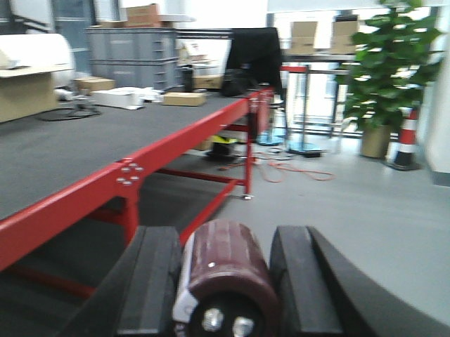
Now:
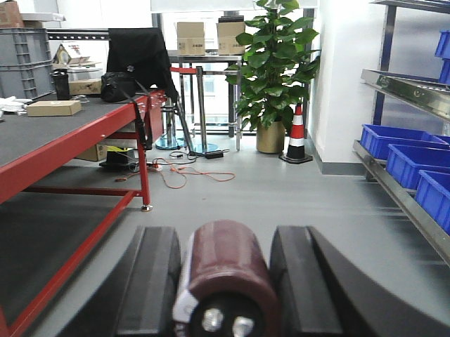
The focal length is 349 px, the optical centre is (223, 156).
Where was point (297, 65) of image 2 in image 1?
[415, 66]
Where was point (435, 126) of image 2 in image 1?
out of view
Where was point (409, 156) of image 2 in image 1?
out of view
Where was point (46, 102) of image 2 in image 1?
[177, 94]
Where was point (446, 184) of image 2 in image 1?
out of view
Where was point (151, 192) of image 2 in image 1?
[252, 182]
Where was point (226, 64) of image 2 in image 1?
[336, 63]
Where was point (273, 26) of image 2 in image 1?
[390, 25]
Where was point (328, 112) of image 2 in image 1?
[447, 119]
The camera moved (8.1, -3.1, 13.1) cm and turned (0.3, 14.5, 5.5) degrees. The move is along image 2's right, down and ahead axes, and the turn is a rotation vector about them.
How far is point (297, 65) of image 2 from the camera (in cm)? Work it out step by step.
Same point in image 1: (415, 66)
Lens distortion: small
Corrected for the turn = (415, 66) rotated by (-0.3, -14.5, -5.5) degrees = (304, 64)
Parallax in x = 304 − 297 = 7 px, too small to triangulate
Depth ≈ 319.0 cm
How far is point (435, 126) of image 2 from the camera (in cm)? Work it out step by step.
Same point in image 1: out of view, so can't triangulate
Depth ≈ 261.2 cm
